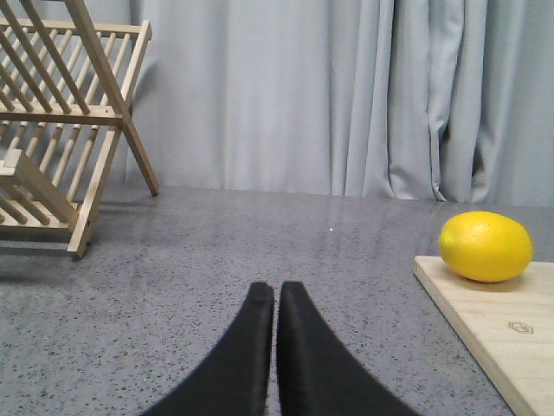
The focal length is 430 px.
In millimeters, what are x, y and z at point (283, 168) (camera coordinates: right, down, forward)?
(11, -40, 774)

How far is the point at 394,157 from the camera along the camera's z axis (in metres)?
0.771

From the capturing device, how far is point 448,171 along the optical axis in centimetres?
76.5

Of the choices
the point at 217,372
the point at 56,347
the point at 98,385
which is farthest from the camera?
the point at 56,347

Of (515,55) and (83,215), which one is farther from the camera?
(515,55)

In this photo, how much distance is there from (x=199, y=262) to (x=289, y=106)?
1.245 ft

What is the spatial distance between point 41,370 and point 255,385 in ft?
0.886

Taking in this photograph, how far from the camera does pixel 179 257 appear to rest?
46.5cm

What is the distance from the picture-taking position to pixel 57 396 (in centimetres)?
25.5

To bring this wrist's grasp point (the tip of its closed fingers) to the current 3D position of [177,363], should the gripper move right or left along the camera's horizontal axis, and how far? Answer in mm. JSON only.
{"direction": "left", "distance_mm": 67}

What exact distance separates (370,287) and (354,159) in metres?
0.377

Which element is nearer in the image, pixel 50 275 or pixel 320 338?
pixel 320 338

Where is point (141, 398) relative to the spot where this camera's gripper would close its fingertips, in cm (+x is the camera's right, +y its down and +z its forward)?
(-8.1, 9.1, 14.1)

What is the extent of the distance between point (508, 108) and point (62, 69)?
2.225ft

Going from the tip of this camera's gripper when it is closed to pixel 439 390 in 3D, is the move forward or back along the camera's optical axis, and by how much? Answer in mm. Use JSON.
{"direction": "forward", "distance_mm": 160}

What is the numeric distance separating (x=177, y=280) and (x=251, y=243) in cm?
12.7

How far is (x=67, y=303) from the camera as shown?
360 millimetres

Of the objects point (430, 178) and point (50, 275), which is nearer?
point (50, 275)

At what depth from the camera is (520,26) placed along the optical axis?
69.7 cm

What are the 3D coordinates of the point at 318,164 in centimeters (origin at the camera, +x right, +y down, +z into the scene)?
(7.3, -4.7, 76.9)

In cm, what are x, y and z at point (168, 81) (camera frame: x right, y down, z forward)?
(-18.6, -18.6, 72.8)

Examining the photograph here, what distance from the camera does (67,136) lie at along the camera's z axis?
609 mm

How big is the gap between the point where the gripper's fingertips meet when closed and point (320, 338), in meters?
0.033

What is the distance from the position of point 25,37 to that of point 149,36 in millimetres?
249

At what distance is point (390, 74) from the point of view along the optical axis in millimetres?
730

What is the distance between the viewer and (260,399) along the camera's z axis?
0.065 m

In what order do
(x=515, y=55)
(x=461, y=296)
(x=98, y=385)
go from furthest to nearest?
(x=515, y=55) > (x=461, y=296) > (x=98, y=385)
